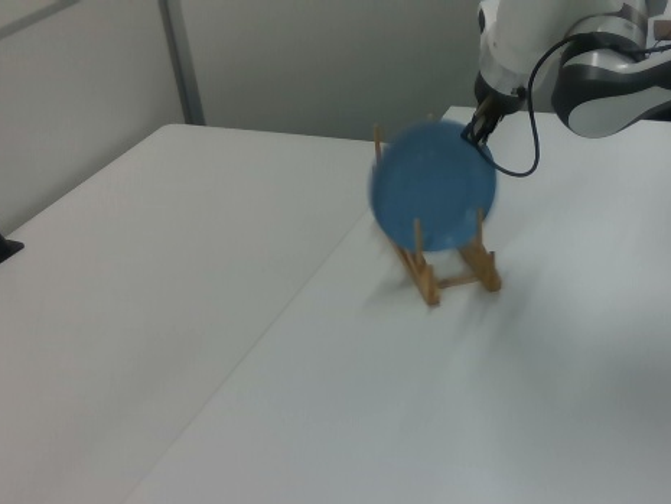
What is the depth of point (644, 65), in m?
0.951
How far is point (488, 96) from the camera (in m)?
1.147
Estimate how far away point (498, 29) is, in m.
1.039
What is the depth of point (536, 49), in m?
1.029
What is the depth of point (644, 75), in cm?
94.9
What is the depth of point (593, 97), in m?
0.974
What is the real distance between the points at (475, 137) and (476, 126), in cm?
1.5
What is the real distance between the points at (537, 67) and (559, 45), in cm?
3.5
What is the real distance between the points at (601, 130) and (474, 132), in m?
0.231
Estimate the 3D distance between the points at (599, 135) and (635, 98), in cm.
6.5
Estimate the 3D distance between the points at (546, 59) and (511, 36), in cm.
6.6
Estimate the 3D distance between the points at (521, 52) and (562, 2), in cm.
9.1
